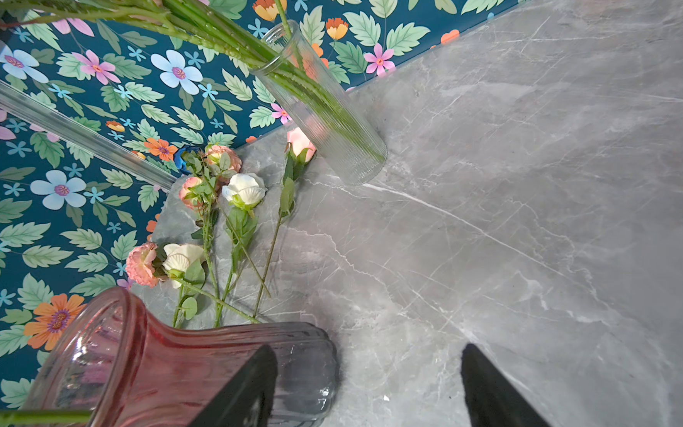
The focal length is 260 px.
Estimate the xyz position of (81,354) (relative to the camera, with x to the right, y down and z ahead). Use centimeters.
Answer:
(-16.7, 8.5, 18.2)

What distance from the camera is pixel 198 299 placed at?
0.503 metres

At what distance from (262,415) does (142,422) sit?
10.6 cm

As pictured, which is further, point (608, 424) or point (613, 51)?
point (613, 51)

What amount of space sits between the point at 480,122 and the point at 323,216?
0.257 m

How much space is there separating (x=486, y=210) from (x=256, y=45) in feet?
0.945

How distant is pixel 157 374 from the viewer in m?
0.158

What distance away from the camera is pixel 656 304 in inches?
7.23

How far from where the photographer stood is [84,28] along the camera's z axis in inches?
18.83

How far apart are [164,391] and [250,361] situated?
10.6 cm

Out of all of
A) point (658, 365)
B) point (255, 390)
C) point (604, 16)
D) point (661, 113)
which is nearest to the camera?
point (255, 390)

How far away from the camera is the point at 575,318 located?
207 mm

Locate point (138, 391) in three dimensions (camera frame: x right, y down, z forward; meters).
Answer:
(-0.107, 0.088, 0.148)

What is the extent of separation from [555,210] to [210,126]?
27.17 inches

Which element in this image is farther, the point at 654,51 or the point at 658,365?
the point at 654,51

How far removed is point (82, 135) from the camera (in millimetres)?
681

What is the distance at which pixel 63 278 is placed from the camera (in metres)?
0.634

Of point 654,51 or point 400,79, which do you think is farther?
point 400,79

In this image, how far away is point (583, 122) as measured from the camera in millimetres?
261

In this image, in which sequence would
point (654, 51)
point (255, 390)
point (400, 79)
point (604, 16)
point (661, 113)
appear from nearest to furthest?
point (255, 390) → point (661, 113) → point (654, 51) → point (604, 16) → point (400, 79)

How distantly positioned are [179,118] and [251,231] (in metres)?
0.349

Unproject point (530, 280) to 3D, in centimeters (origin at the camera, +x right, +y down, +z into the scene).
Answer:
(18.0, 5.9, 23.5)

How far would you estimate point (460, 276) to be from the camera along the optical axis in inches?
10.65
